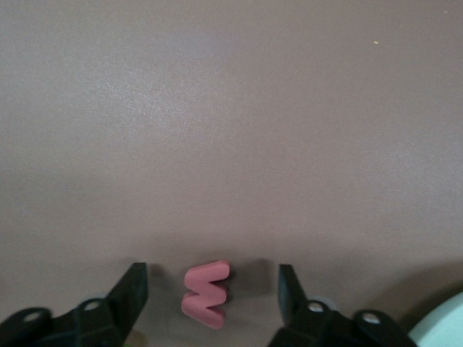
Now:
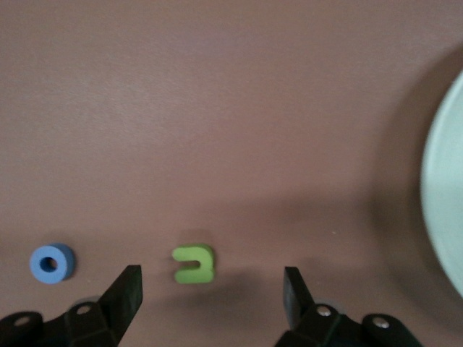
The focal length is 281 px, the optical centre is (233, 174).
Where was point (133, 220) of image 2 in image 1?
[69, 290]
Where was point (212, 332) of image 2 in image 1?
out of view
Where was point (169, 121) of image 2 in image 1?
[153, 207]
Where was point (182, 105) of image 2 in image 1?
[174, 197]
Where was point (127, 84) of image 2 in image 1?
[128, 151]
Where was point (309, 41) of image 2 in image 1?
[324, 192]
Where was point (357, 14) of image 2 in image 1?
[379, 187]
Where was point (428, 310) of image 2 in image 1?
out of view
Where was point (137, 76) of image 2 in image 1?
[141, 148]
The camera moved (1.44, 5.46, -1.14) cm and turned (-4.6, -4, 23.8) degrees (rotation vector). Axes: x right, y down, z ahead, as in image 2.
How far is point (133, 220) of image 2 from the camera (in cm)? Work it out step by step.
Same point in image 1: (69, 290)
Lens distortion: small
Corrected for the turn = (69, 290) rotated by (4.6, 4, -23.8) degrees = (151, 310)
Shift in y = 310 - 220 = 90 px
Pixels from centre = 310 - 174 = 136 px
Depth = (focal length · move down - pixels from centre · move ahead) / shift = (281 · 5.46 - 136 · (-1.14)) / 90 = (1534.26 - (-155.04)) / 90 = 1689.3 / 90 = 18.8 cm
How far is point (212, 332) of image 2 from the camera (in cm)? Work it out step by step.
Same point in image 1: out of view, so can't triangulate
Depth by eye ≈ 18.4 cm
